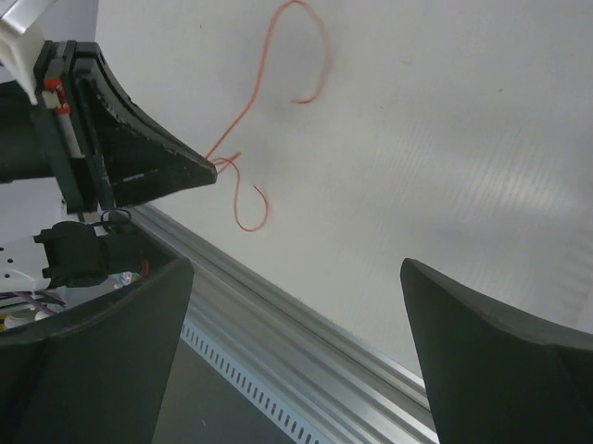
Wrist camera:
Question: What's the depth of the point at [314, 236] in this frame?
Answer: Approximately 39.3 centimeters

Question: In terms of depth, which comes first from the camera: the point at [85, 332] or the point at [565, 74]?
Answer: The point at [85, 332]

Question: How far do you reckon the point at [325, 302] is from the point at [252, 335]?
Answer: Approximately 12.5 centimeters

